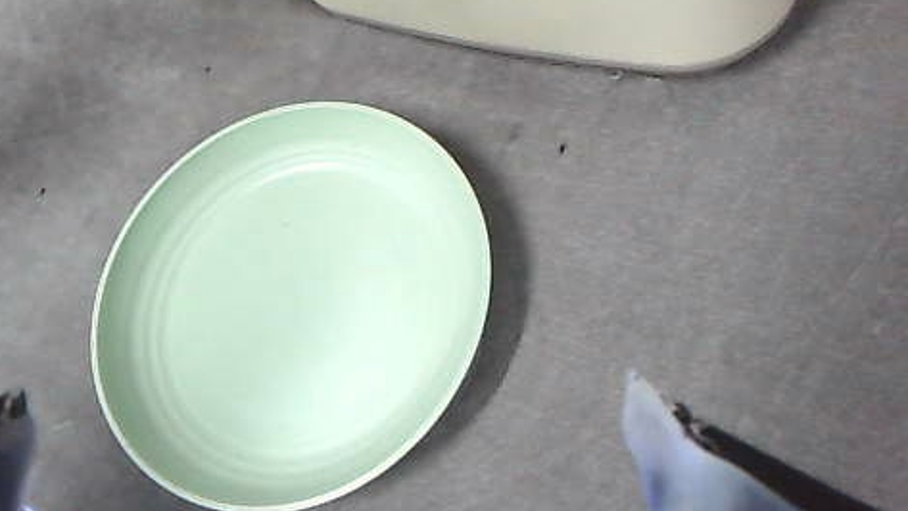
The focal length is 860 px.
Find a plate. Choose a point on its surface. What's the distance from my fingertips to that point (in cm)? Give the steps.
Where the fingertips would meet: pixel (339, 414), depth ~ 13.4 cm
Plate: pixel (292, 298), depth ~ 41.1 cm
Forward = object depth - fingertip depth = 41.1 - 13.4 = 27.7 cm
Right of the fingertips ~ -2.2 cm
Down from the fingertips ~ -0.1 cm
Straight-line distance = sqrt(forward**2 + right**2 + down**2) = sqrt(27.7**2 + (-2.2)**2 + (-0.1)**2) = 27.8 cm
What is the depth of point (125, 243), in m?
0.437
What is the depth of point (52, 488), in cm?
42.6
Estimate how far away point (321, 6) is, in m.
0.469
